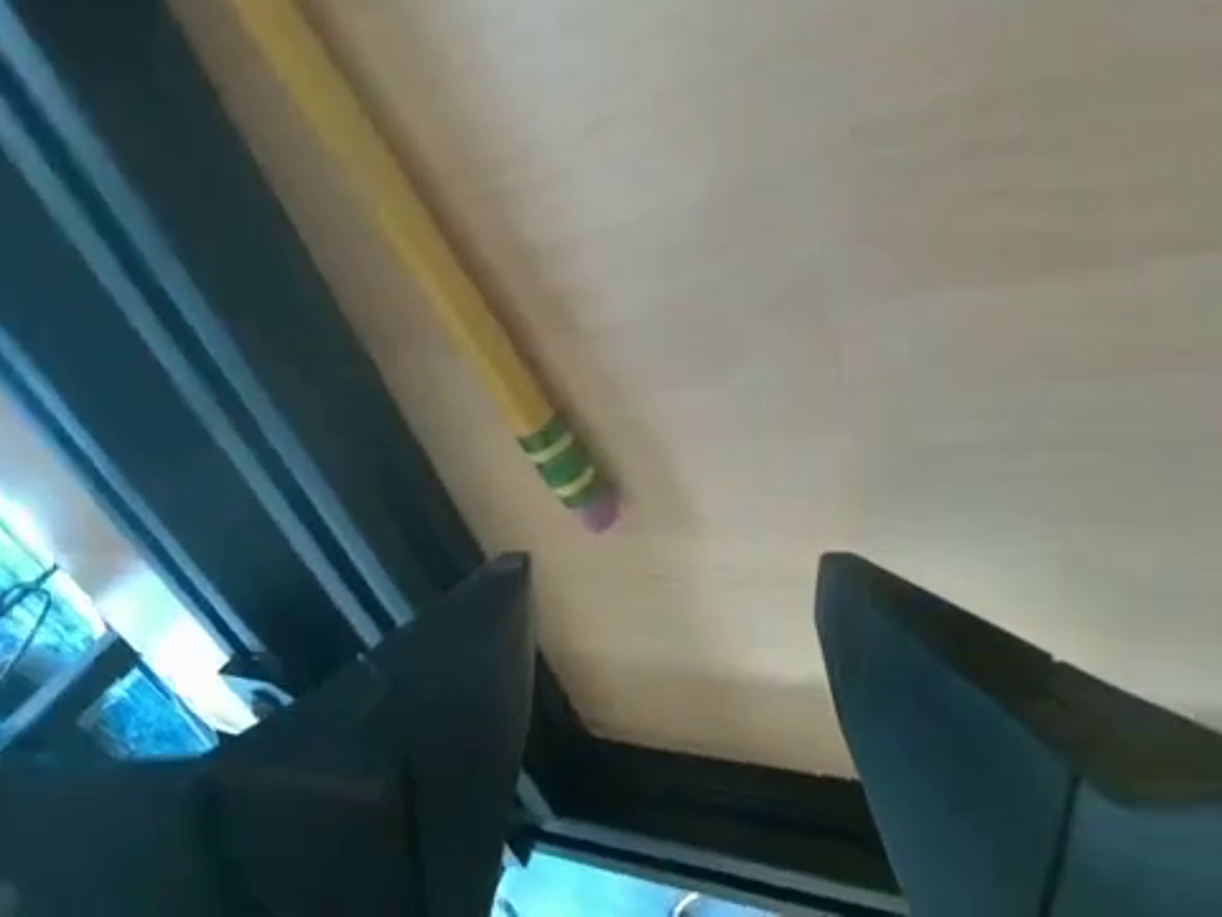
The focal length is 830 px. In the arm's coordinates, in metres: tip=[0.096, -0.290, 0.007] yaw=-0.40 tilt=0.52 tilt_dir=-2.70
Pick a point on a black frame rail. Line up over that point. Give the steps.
Black frame rail: pixel (8, 126)
Going straight down, the gripper lands at: (697, 504)
Offset right in the picture: about -0.092 m
Offset up in the picture: about 0.048 m
Picture right, in the arm's axes = (cos(yaw), sin(yaw)) = (cos(-0.40), sin(-0.40)) = (0.921, -0.389)
Picture up, in the arm's axes = (-sin(yaw), cos(yaw)) = (0.389, 0.921)
Move = offset right * picture right + offset up * picture up = -0.092 * (0.921, -0.389) + 0.048 * (0.389, 0.921) = (-0.066, 0.080) m
Target = tip + move = (0.096, -0.290) + (-0.066, 0.080) = (0.030, -0.210) m
Length of the move = sqrt((-0.066)^2 + 0.080^2) = 0.104 m
Lined up before moving (within 0.02 m)? 0.104 >= 0.02, so no
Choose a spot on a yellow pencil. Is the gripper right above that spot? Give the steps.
Yellow pencil: pixel (360, 136)
Going straight down, the gripper lands at: (697, 504)
Offset right in the picture: about -0.046 m
Offset up in the picture: about 0.048 m
Picture right, in the arm's axes = (cos(yaw), sin(yaw)) = (cos(-0.40), sin(-0.40)) = (0.921, -0.389)
Picture up, in the arm's axes = (-sin(yaw), cos(yaw)) = (0.389, 0.921)
Move = offset right * picture right + offset up * picture up = -0.046 * (0.921, -0.389) + 0.048 * (0.389, 0.921) = (-0.024, 0.062) m
Target = tip + move = (0.096, -0.290) + (-0.024, 0.062) = (0.072, -0.228) m
Length of the move = sqrt((-0.024)^2 + 0.062^2) = 0.066 m
Lined up (within 0.02 m)? 0.066 >= 0.02, so no
